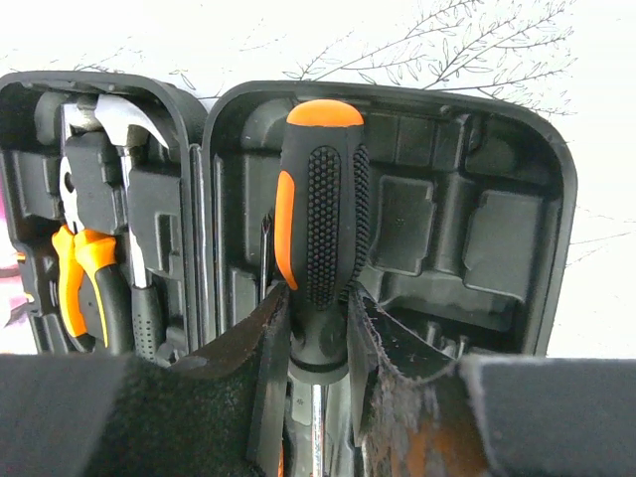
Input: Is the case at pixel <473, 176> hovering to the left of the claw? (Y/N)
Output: N
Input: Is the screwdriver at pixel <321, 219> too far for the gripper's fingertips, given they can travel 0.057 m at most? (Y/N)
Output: N
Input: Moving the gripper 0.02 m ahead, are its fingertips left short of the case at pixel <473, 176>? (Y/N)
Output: Y
